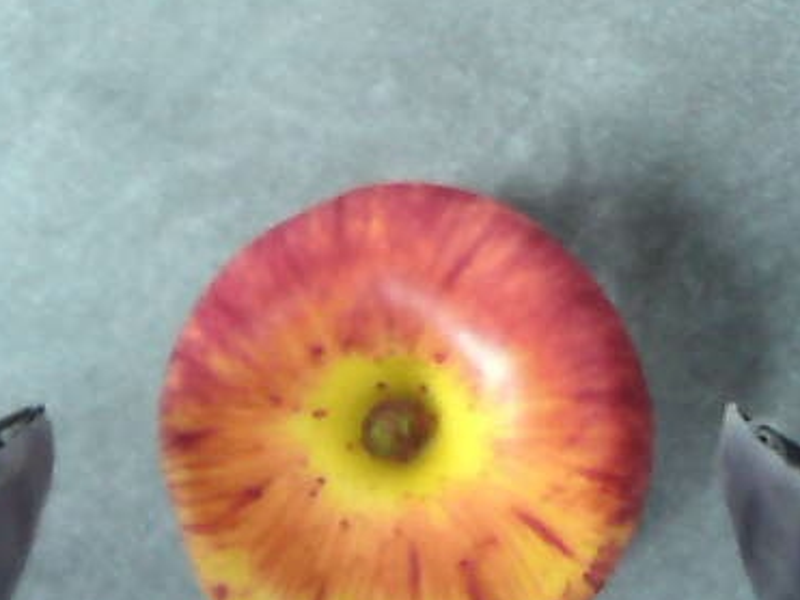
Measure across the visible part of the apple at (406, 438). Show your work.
Physical size ≈ 5.9 cm
Endpoints: (185, 537), (628, 340)
Size in the image = √((628 - 185)² + (537 - 340)²) = 485 px
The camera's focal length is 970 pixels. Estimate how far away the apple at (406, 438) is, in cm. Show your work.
Depth = focal length × physical size / size in the image = 970 × 5.9 / 485 = 11.8 cm
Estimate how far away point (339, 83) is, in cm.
19.6
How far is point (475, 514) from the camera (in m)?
0.112
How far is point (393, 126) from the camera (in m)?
0.191
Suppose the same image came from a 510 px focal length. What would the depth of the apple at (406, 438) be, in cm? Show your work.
Depth = focal length × physical size / size in the image = 510 × 5.9 / 485 = 6.2 cm
